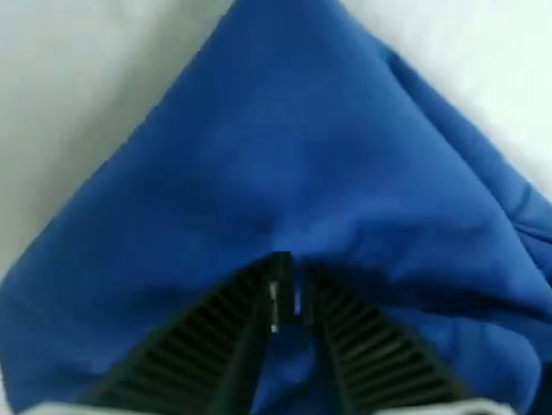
What's the distance to the spot at x=394, y=357 from the camera position? Tell me briefly.
About 9.2 centimetres from the camera.
Is the distance from the camera to the spot at x=226, y=342 greater than the distance to the spot at x=458, y=238?
nope
How much distance separates the camera from the spot at x=17, y=21? Tell me briefly.
13.9 centimetres.
distance from camera to the spot at x=426, y=182? Answer in a sentence.
It's about 12.9 centimetres away.
Distance of the spot at x=401, y=365 from camera < 6 centimetres?
nope
Distance of the spot at x=461, y=252 from the lens? Tell me briefly.
Roughly 13.5 centimetres from the viewpoint.
